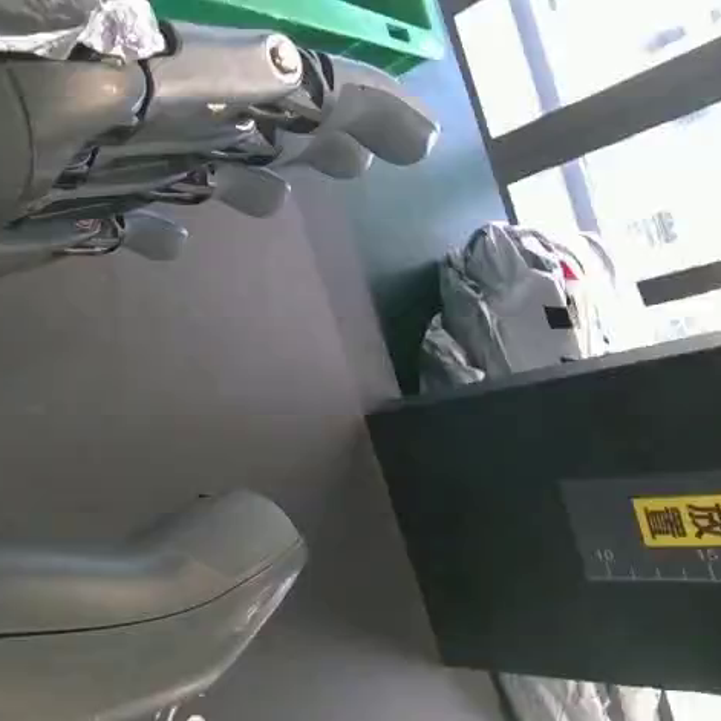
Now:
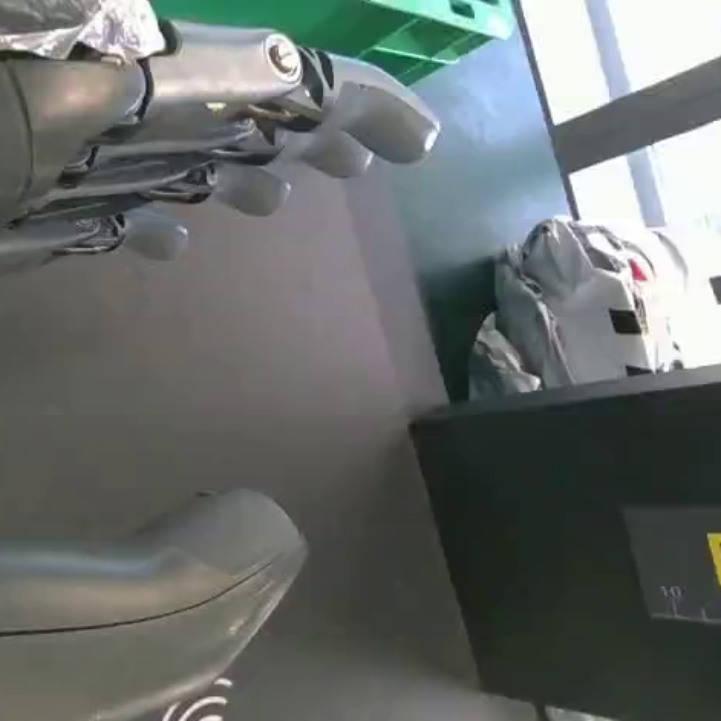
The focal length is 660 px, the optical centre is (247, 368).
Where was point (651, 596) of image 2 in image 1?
[588, 561]
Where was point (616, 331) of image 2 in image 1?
[550, 326]
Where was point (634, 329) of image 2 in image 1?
[567, 324]
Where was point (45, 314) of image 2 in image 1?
[27, 318]
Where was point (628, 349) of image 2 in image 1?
[562, 342]
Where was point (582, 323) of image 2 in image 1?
[520, 320]
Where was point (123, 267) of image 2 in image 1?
[100, 273]
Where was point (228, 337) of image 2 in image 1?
[196, 338]
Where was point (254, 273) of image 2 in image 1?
[218, 278]
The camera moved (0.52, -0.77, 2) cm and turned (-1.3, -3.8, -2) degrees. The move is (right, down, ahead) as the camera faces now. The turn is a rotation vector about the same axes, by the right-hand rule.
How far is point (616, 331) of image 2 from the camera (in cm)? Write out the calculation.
Same point in image 1: (550, 326)
Lens distortion: small
With the camera's turn undone = (550, 326) rotated by (1.3, 3.8, 2) degrees = (607, 321)
Shift in y = 321 - 331 = -10 px
Pixels from centre = 321 - 368 = -47 px
Depth = (focal length × move down - pixels from centre × move ahead) / shift = (660 × (-0.77) - (-47) × 2) / (-10) = (-508.2 - (-94)) / (-10) = -414.2 / (-10) = 41.4 cm
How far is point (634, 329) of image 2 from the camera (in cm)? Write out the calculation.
Same point in image 1: (567, 324)
Lens distortion: small
With the camera's turn undone = (567, 324) rotated by (1.3, 3.8, 2) degrees = (625, 319)
Shift in y = 319 - 329 = -10 px
Pixels from centre = 319 - 368 = -49 px
Depth = (focal length × move down - pixels from centre × move ahead) / shift = (660 × (-0.77) - (-49) × 2) / (-10) = (-508.2 - (-98)) / (-10) = -410.2 / (-10) = 41.0 cm
